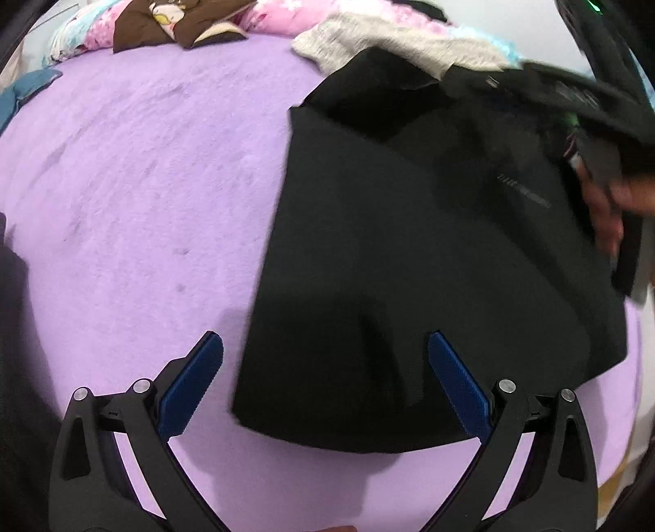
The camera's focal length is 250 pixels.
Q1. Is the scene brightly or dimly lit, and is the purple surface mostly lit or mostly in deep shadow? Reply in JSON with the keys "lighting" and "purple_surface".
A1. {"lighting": "bright", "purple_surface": "mostly lit"}

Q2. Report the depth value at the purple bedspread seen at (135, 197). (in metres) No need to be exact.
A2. 0.16m

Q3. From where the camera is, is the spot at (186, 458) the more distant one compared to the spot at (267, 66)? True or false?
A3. false

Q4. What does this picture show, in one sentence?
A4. A gripper with blue-padded fingers is over a black piece of fabric spread on a purple cover, with folded cloths along the far edge and a hand holding a black device at the right.

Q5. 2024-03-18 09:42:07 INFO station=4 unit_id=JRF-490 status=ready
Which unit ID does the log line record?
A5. JRF-490

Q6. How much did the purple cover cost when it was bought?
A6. The photo can't show what the purple cover cost.

